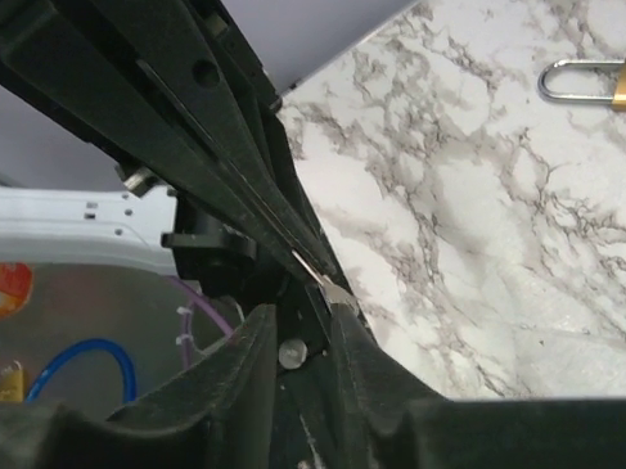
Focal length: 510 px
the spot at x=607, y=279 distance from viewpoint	38.3 centimetres
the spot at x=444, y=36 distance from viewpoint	57.8 centimetres
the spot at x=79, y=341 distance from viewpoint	62.6 centimetres
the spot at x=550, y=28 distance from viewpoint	51.4 centimetres
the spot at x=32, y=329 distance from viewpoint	67.7 centimetres
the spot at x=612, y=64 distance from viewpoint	45.8 centimetres
